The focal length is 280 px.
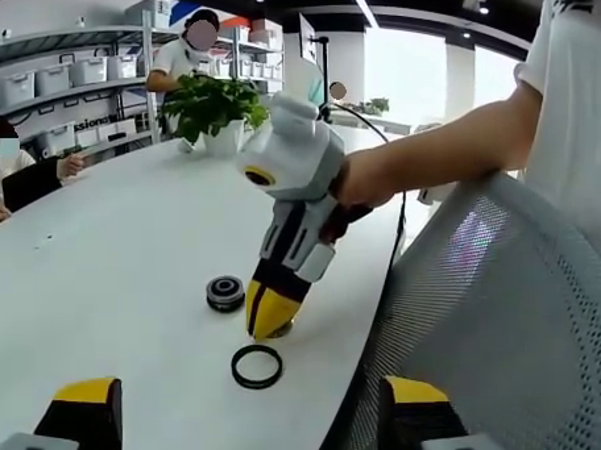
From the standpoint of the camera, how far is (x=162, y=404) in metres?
0.171

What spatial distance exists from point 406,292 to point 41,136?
258.2cm

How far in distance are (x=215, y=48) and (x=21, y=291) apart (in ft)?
14.137

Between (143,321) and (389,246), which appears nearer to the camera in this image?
(143,321)

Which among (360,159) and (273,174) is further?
(360,159)

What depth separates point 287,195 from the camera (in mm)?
241

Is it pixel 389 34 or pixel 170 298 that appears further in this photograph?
pixel 389 34

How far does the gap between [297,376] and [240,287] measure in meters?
0.118

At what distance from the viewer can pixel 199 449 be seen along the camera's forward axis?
14.3 cm

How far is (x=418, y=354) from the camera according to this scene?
0.729 feet

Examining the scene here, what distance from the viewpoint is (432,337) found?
0.726 ft

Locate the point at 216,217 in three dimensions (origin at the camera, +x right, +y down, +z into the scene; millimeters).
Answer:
(-150, -15, 485)

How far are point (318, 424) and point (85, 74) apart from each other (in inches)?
98.17

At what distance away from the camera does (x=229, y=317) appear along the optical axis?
0.273 metres

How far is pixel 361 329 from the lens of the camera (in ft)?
0.885

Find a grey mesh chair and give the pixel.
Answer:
(504,371)

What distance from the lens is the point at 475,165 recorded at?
257 millimetres

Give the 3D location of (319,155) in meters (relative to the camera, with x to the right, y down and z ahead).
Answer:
(0.015, -0.053, 0.207)
